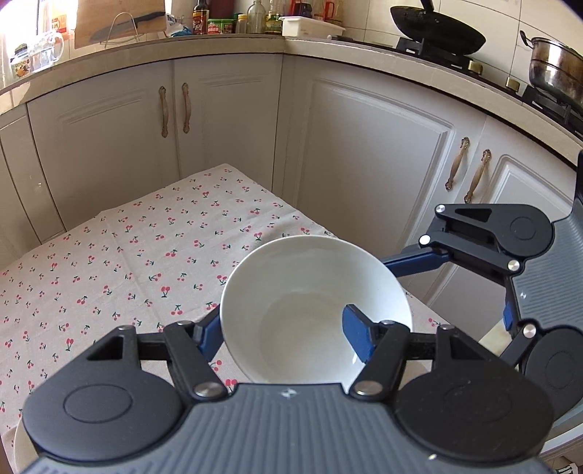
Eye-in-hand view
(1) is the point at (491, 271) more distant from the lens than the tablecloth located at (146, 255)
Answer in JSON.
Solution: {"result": false}
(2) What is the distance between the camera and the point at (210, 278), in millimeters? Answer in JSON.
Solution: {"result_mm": 336}
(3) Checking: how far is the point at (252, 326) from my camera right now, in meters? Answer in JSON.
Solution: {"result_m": 0.151}
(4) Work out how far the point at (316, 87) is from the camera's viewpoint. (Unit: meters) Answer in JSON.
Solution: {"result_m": 0.714}
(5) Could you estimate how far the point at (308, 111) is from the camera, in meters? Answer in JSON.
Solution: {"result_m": 0.783}
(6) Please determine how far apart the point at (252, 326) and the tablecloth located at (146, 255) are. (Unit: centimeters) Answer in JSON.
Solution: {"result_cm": 27.1}
